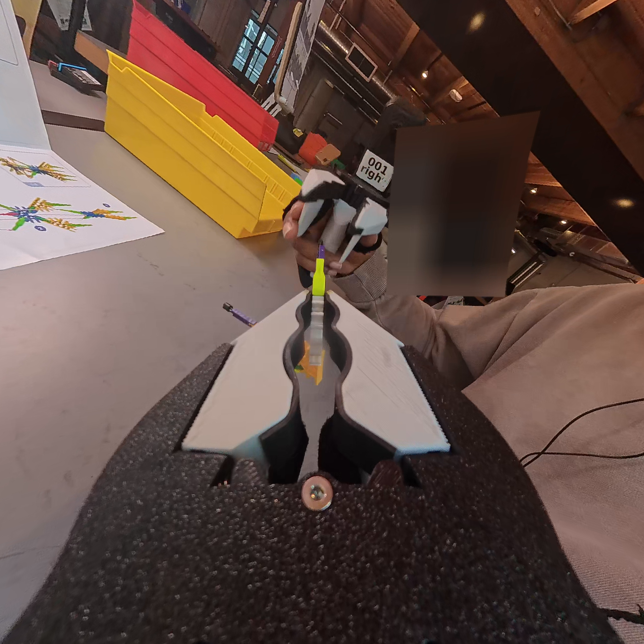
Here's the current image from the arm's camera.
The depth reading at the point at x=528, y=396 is 27.1 centimeters.
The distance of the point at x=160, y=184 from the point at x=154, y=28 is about 36.1 centimeters.
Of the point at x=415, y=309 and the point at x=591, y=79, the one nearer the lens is the point at x=415, y=309.
